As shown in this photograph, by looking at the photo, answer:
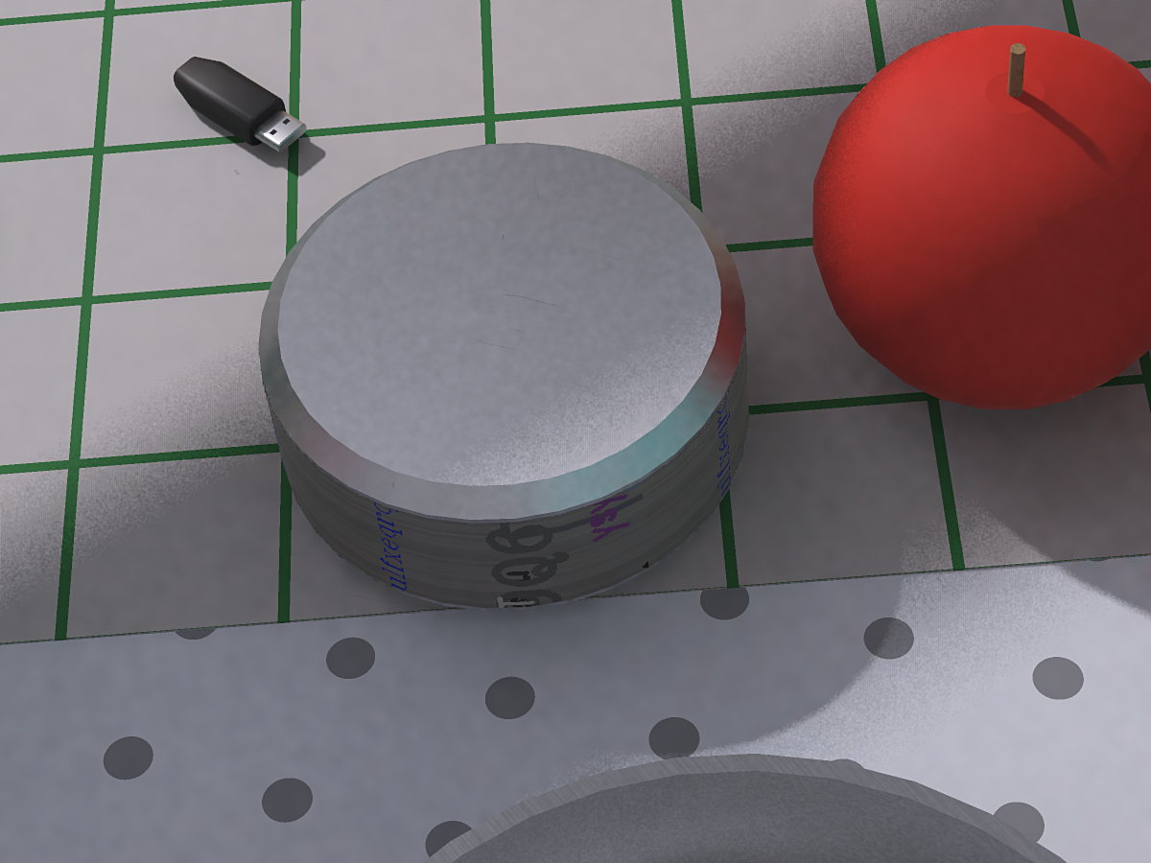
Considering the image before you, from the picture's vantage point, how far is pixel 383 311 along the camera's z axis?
49.3 cm

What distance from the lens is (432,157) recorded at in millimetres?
515

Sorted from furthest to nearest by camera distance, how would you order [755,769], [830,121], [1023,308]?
[830,121]
[1023,308]
[755,769]

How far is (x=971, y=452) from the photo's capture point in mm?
509

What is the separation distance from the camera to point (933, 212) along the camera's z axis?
0.472m

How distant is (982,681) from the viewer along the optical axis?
481 millimetres

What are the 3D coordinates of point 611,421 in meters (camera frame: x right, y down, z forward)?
(0.006, -0.002, 0.475)

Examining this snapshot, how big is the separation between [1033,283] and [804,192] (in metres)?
0.089

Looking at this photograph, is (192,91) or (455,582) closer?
(455,582)

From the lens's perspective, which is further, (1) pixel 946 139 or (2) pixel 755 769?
(1) pixel 946 139

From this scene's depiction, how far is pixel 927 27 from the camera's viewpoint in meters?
0.575

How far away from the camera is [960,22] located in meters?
0.575

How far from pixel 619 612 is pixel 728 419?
0.039 metres

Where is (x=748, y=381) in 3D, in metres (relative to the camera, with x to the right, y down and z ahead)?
(0.032, -0.009, 0.523)

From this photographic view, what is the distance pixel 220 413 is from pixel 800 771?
15.1cm

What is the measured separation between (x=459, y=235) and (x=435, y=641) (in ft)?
0.236

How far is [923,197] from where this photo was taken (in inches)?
18.62
